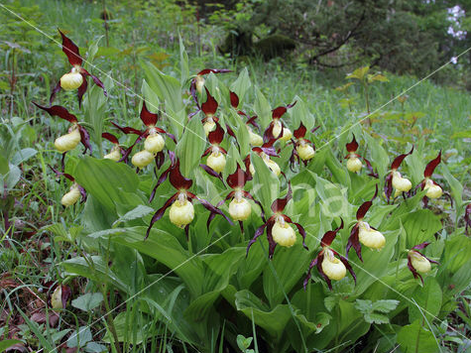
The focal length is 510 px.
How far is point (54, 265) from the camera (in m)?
0.688
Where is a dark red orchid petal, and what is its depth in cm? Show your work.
Pixel: (161, 212)
Endpoints: (144, 239), (176, 192)
Apparent size = √((176 − 144)² + (239 − 192)²) = 57 px
Physical size ≈ 5.8 cm
Depth = focal length × physical size ÷ apparent size = 510 × 5.8 ÷ 57 = 51.9 cm
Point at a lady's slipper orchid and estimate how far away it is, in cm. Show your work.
Pixel: (180, 200)
Endpoints: (173, 157), (186, 232)
Apparent size = √((186 − 173)² + (232 − 157)²) = 76 px
Physical size ≈ 7.8 cm
Depth = focal length × physical size ÷ apparent size = 510 × 7.8 ÷ 76 = 52.3 cm
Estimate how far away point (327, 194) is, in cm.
63.7
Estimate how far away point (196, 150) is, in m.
0.584
